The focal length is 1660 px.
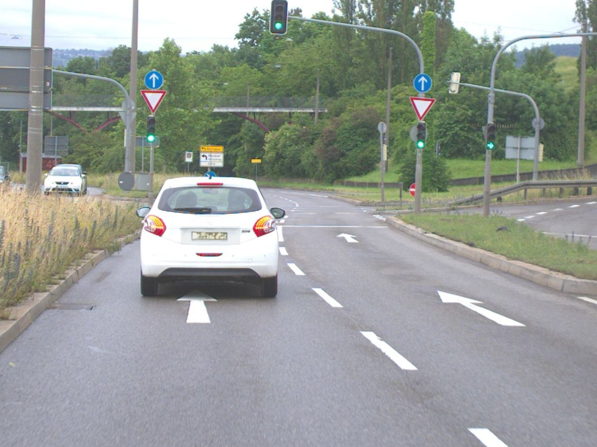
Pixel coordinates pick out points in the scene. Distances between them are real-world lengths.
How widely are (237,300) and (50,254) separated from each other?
2.69 m

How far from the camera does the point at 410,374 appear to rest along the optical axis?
12603 mm

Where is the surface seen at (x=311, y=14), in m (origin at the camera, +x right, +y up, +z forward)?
(0.39, 6.37, 50.76)

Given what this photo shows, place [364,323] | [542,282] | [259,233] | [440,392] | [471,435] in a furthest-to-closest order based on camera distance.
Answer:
[542,282] > [259,233] > [364,323] > [440,392] > [471,435]

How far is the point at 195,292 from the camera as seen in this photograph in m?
20.2

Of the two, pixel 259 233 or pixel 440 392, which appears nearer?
pixel 440 392

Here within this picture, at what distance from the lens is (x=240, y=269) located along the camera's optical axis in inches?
748

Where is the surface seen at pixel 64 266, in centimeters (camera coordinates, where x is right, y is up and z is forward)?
(-298, -55, 2111)

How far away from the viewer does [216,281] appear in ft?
64.9

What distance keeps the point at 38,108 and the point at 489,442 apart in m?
32.1

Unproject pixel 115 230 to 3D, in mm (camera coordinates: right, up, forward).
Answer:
(-3288, -115, 29662)

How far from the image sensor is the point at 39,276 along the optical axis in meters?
18.7

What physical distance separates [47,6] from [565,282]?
21120 millimetres

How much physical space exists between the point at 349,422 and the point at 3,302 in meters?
5.50

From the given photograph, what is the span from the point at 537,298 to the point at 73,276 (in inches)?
226

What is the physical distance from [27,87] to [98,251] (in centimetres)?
1513

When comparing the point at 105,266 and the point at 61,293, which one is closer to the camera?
the point at 61,293

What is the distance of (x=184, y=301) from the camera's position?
18.7 m

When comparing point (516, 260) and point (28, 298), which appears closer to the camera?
point (28, 298)

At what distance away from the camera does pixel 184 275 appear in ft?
62.4

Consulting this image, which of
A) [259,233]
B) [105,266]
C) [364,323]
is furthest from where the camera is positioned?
[105,266]

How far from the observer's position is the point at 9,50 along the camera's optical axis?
40.6m

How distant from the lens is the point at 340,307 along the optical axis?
18324mm
